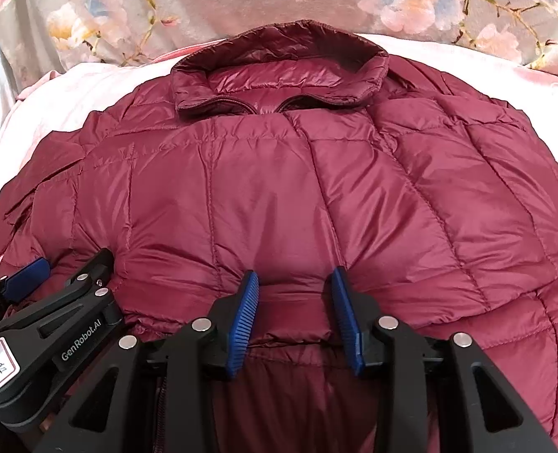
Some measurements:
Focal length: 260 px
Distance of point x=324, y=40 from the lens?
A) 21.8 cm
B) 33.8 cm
A

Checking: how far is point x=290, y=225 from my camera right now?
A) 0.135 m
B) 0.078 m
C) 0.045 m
A

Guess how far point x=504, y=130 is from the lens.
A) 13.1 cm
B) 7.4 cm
A

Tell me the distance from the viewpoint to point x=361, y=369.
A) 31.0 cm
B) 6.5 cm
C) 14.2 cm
B

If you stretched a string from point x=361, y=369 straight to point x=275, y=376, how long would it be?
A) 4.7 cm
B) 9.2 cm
A

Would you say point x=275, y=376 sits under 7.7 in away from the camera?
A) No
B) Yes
B

